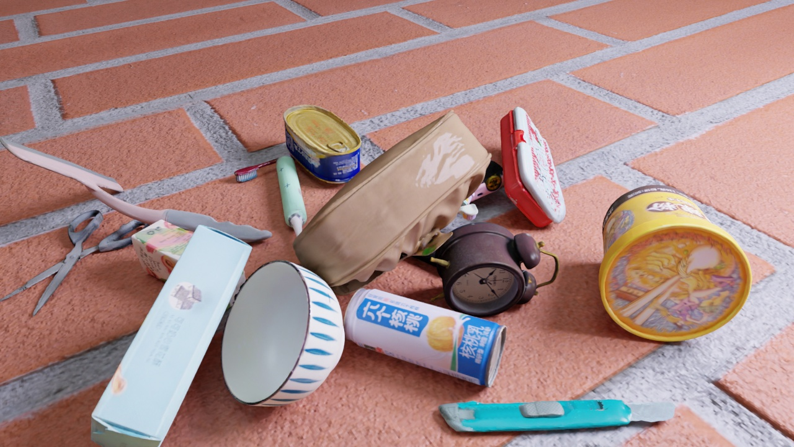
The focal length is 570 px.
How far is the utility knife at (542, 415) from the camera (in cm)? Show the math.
Edges: (442, 416), (673, 413)
Actual size across the line of sight ~ 18.3 cm
Apparent size = sqrt((673 - 442)**2 + (416 - 413)**2) = 231 px
Depth = focal length * actual size / apparent size = 570 * 18.3 / 231 = 45.2 cm
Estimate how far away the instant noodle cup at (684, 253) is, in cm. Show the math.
Edges: (672, 187), (672, 341)
Actual size across the line of sight ~ 14.3 cm
Apparent size = 341 - 187 = 154 px
Depth = focal length * actual size / apparent size = 570 * 14.3 / 154 = 52.9 cm
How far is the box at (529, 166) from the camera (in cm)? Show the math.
Edges: (511, 110), (543, 227)
Actual size across the line of sight ~ 15.2 cm
Apparent size = sqrt((543 - 511)**2 + (227 - 110)**2) = 121 px
Depth = focal length * actual size / apparent size = 570 * 15.2 / 121 = 71.6 cm
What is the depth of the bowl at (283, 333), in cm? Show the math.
Edges: (280, 260), (280, 405)
Actual size across the line of sight ~ 12.2 cm
Apparent size = 405 - 260 = 145 px
Depth = focal length * actual size / apparent size = 570 * 12.2 / 145 = 48.0 cm
